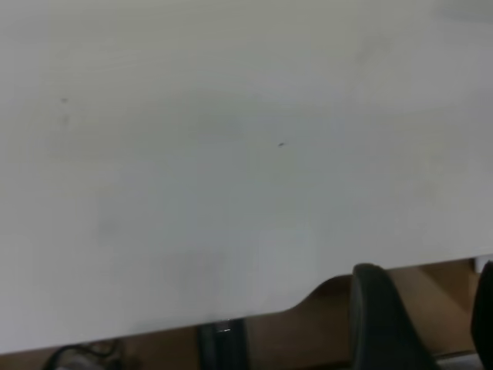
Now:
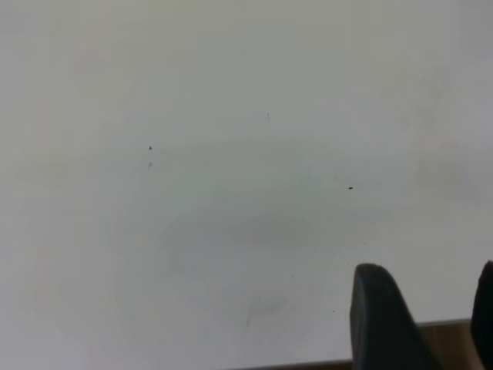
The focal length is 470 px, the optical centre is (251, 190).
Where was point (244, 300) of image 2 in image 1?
[178, 264]
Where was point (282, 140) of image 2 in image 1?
[212, 92]
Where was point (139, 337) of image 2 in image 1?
[72, 305]
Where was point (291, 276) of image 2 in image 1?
[224, 238]
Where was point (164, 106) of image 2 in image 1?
[79, 49]
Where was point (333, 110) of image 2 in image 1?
[266, 58]
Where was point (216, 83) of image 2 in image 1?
[137, 21]
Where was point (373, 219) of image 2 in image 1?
[303, 178]
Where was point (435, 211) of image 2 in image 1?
[362, 169]
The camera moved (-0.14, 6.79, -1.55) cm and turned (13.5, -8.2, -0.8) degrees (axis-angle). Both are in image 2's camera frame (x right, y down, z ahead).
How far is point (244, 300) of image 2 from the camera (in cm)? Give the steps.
Match in image 1: (178, 264)
Lens distortion: small
With the camera's turn undone = (178, 264) rotated by (-13.5, 8.2, 0.8) degrees = (242, 382)
Parallax in y = 382 - 300 = 82 px
Pixels from centre = 382 - 190 = 192 px
Depth = (focal length · move down - pixels from centre · move ahead) / parallax = (470 · 6.79 - 192 · (-1.55)) / 82 = (3191.3 - (-297.6)) / 82 = 3488.9 / 82 = 42.5 cm
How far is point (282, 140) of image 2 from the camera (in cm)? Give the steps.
Match in image 1: (212, 92)
Lens distortion: small
With the camera's turn undone = (212, 92) rotated by (-13.5, 8.2, 0.8) degrees = (280, 204)
Parallax in y = 204 - 140 = 64 px
Pixels from centre = 204 - 190 = 14 px
Depth = (focal length · move down - pixels from centre · move ahead) / parallax = (470 · 6.79 - 14 · (-1.55)) / 64 = (3191.3 - (-21.7)) / 64 = 3213 / 64 = 50.2 cm
